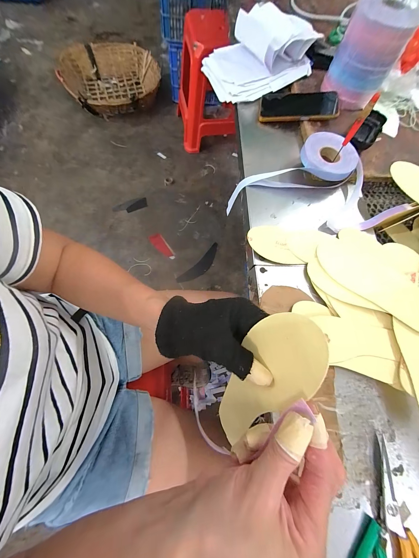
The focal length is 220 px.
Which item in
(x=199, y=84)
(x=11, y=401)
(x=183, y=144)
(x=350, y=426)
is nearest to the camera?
(x=11, y=401)

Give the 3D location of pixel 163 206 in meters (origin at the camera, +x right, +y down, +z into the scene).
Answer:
(-0.258, -0.411, 1.226)

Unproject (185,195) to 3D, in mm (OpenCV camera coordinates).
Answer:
(-139, -486, 1269)

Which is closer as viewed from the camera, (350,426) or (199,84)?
(350,426)

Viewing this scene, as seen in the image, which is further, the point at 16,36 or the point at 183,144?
the point at 16,36

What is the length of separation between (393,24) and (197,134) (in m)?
1.060

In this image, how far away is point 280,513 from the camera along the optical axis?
0.134 metres

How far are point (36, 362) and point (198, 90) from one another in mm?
1417

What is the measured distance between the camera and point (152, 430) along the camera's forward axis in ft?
1.252

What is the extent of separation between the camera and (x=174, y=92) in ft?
4.791

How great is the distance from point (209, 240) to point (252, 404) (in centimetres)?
102.1

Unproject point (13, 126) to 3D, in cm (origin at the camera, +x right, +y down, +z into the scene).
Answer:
(-118.0, -91.8, 130.8)

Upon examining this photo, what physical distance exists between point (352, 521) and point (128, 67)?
233.4 centimetres

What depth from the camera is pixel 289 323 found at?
0.542 feet

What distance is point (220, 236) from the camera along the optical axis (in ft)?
3.832

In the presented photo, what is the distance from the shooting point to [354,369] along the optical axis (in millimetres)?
304

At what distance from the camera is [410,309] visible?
331mm

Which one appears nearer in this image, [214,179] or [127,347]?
[127,347]

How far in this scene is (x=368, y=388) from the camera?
1.009 feet

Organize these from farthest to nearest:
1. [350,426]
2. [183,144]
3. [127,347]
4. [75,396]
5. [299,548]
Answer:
[183,144]
[127,347]
[350,426]
[75,396]
[299,548]

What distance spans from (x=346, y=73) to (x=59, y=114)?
1.704 m

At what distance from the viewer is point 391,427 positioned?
0.963 feet

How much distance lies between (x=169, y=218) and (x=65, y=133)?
2.980ft
